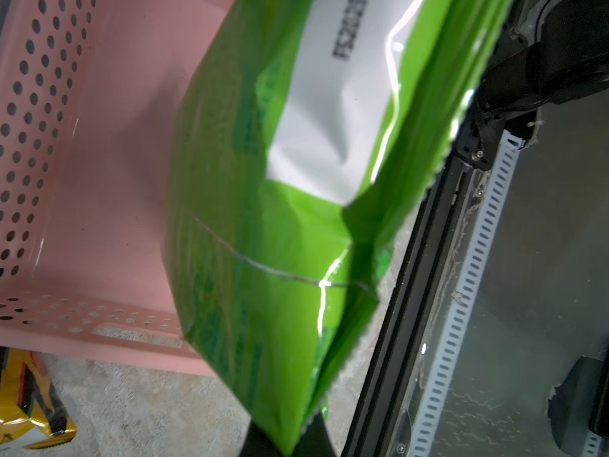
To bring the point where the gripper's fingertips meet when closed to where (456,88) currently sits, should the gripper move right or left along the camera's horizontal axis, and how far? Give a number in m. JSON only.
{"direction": "right", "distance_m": 0.038}

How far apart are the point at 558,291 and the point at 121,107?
0.671m

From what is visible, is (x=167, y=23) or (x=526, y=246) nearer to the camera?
(x=167, y=23)

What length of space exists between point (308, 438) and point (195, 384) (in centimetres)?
27.2

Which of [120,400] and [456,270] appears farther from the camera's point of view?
[456,270]

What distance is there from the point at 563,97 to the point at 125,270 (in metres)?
0.511

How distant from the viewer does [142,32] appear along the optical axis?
0.829 feet

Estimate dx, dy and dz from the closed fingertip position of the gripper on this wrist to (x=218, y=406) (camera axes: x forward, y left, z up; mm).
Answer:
(189, 92, -138)

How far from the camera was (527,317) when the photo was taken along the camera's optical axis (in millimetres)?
433

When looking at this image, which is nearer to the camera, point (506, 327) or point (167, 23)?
point (167, 23)

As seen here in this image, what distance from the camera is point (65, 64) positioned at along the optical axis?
204mm

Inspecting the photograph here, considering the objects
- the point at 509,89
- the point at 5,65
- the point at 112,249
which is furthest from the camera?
the point at 509,89

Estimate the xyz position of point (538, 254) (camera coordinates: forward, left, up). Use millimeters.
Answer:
(438, -370, -39)

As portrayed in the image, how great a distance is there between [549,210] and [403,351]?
1.082 ft

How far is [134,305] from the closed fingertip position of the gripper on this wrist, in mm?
234

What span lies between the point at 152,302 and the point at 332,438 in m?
0.279

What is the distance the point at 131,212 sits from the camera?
0.823ft

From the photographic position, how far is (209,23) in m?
0.274

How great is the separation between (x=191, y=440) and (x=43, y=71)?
0.355m

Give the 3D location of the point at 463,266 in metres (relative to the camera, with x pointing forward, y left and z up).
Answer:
(0.391, -0.229, -0.052)

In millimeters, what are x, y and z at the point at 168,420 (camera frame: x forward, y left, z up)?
(266, 149, -196)

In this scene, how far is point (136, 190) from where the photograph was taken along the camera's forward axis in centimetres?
25.2

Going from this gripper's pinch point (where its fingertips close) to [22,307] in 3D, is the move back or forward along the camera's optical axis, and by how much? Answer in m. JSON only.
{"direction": "forward", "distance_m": 0.091}

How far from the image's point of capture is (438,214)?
0.378 meters

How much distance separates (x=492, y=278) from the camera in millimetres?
408

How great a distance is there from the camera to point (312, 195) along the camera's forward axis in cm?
6.1

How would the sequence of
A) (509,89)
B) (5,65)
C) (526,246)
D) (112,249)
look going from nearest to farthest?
(5,65) < (112,249) < (509,89) < (526,246)
